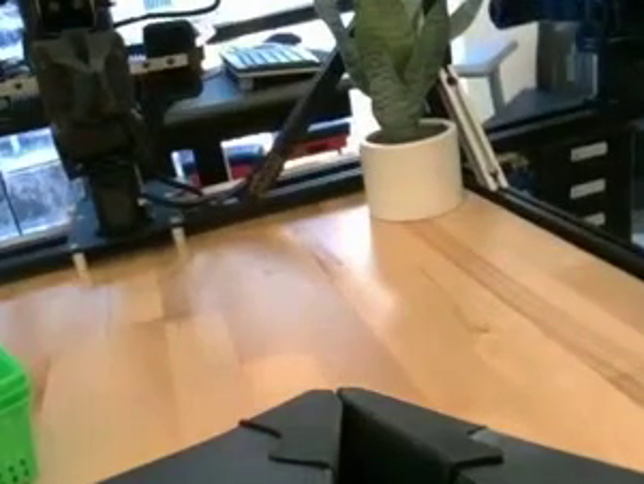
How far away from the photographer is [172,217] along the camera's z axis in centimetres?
76.5

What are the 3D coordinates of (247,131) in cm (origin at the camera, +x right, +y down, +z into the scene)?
(-11.8, -16.7, 107.7)

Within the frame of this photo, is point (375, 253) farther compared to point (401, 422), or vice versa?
point (375, 253)

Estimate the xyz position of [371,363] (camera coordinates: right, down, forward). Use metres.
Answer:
(0.032, 0.083, 0.470)

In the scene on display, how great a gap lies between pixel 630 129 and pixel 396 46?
15.11 inches

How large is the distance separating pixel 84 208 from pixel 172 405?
43.9 centimetres

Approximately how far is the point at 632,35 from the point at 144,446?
71.7 centimetres

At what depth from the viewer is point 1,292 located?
725 mm

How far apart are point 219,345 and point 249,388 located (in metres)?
0.076

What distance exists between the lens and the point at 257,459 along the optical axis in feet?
0.226

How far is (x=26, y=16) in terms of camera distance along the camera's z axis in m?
0.595

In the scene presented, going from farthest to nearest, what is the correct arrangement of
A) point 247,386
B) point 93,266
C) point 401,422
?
point 93,266 > point 247,386 > point 401,422

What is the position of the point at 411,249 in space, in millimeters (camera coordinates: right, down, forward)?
(79, 8, 637)

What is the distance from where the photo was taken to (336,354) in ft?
1.592

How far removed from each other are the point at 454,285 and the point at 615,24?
441 mm

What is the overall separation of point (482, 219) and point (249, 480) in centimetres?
63.6

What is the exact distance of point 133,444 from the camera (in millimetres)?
421

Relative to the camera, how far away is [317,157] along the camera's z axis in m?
0.860

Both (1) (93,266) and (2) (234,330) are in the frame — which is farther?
(1) (93,266)

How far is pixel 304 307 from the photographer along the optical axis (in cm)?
56.5

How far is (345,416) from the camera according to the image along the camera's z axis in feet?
0.301

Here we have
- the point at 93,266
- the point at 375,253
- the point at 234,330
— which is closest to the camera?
the point at 234,330

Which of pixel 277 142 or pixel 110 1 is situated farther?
pixel 277 142
